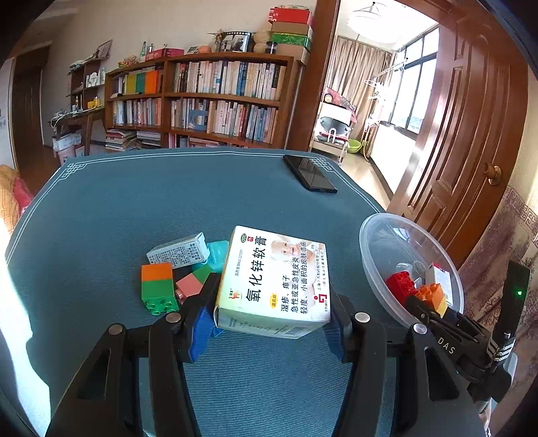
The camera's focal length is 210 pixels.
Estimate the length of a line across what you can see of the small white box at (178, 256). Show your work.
True size ≈ 2.8 cm
Edges: (173, 240), (182, 267)
Size in pixels = √((182 − 173)² + (267 − 240)²) = 28 px
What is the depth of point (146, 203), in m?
0.285
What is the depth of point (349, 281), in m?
0.240
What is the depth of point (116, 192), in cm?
29.3
